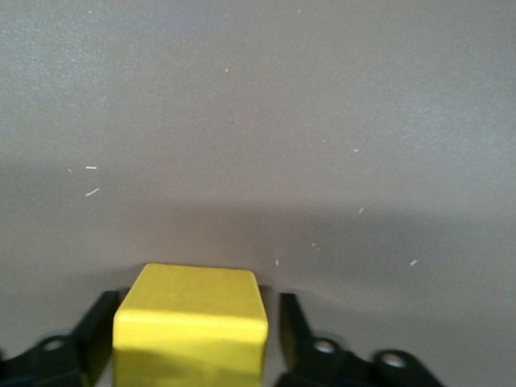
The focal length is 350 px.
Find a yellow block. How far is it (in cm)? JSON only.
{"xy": [192, 325], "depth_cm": 11.0}
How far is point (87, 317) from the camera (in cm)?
13.1
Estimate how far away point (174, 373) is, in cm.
11.1
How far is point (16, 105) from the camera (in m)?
0.146
